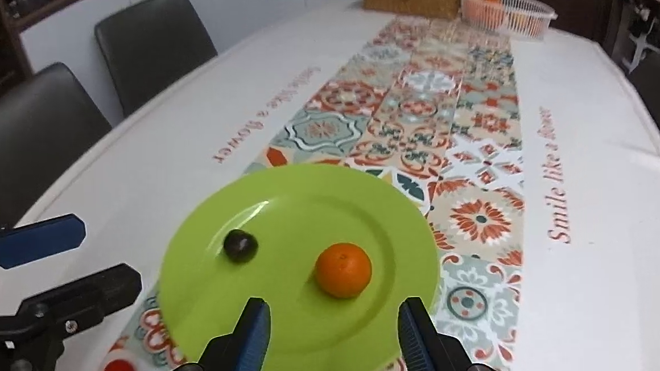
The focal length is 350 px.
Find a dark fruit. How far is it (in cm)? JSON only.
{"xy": [238, 244], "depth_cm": 26.8}
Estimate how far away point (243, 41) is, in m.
0.719
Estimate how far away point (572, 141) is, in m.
0.384
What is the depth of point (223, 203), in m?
0.312
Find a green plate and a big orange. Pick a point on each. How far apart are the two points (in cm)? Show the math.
Green plate: pixel (327, 345), depth ≈ 22.3 cm
Big orange: pixel (343, 270), depth ≈ 23.6 cm
Difference across the image ≈ 5.0 cm
Depth difference = 23.6 − 22.3 = 1.3 cm
Straight-line distance = √(difference across the image² + depth difference²) = √(5.0² + 1.3²) = 5.2 cm
